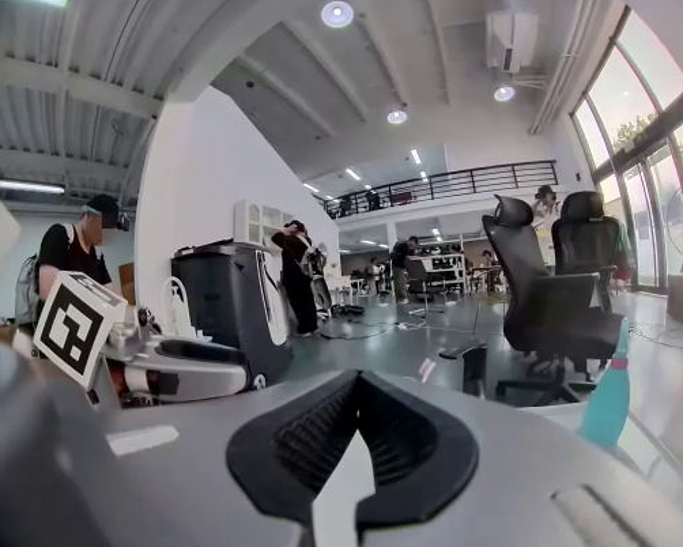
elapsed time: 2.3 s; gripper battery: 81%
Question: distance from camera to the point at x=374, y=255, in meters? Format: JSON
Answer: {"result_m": 7.86}

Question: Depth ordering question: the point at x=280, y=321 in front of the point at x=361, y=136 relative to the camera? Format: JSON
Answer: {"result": true}

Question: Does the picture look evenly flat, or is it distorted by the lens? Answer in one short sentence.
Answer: The picture is strongly distorted by a wide-angle lens, with curved lines near the edges.

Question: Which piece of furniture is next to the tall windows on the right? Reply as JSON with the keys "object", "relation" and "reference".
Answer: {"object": "black office chair", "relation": "next to", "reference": "tall windows"}

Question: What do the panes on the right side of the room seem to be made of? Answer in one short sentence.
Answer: They seem to be made of clear glass.

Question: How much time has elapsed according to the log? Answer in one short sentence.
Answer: The elapsed time is 2.3 s.

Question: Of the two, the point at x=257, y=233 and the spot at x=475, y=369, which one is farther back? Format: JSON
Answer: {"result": "point at x=257, y=233"}

